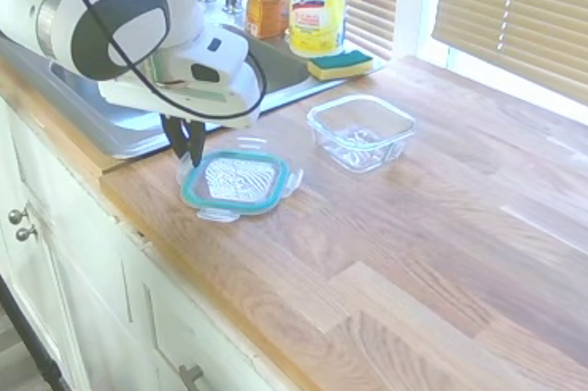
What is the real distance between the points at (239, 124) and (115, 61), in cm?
19.8
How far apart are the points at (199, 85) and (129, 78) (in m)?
0.10
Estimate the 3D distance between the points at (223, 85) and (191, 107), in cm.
7.7
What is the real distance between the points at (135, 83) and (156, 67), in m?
0.08
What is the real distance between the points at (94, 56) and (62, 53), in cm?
3.1
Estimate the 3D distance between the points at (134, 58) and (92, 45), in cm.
4.6
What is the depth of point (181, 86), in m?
0.72
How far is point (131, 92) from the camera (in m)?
0.75
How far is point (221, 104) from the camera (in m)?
0.72
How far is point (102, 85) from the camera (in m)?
0.76
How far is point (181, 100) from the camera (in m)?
0.74
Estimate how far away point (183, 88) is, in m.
0.72
